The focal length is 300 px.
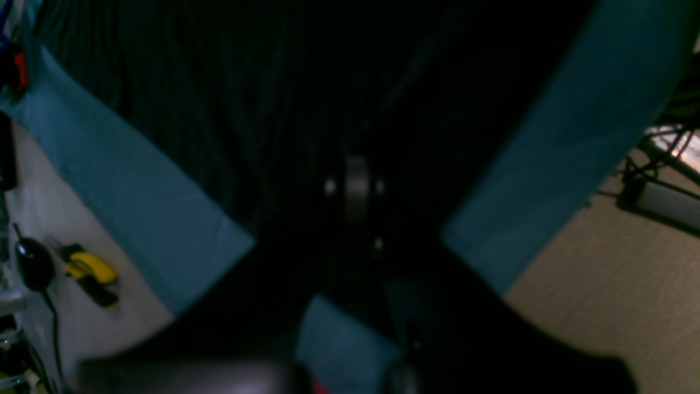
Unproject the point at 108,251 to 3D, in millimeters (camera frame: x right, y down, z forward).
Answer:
(-286, 59, 340)

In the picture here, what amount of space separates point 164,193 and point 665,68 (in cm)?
31.9

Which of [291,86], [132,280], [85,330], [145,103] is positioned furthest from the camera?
[85,330]

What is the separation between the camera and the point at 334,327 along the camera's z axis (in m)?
0.184

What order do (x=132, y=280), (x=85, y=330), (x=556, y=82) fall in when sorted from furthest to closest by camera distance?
1. (x=85, y=330)
2. (x=132, y=280)
3. (x=556, y=82)

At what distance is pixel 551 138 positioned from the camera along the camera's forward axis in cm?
11.7

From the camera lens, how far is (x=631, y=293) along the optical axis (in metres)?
0.603

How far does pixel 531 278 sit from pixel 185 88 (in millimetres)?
765

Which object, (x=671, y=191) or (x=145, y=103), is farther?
(x=671, y=191)

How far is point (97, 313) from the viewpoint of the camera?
15.56 inches

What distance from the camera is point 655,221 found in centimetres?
56.2

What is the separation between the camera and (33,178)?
422mm

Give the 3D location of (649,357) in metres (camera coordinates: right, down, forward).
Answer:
(0.617, 0.329, 0.608)

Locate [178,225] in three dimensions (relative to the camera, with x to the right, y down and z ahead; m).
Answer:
(-0.154, 0.022, 0.257)

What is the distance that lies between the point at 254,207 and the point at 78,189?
29.9 cm

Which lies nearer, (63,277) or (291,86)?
(291,86)

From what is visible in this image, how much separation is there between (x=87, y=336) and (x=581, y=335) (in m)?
0.945

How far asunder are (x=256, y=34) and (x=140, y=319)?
33.7cm

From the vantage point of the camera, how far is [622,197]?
22.64 inches

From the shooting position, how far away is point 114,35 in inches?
9.84

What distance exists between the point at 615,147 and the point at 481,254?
0.065m

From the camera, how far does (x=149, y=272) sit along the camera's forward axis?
0.973 ft

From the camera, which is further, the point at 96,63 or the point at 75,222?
the point at 75,222
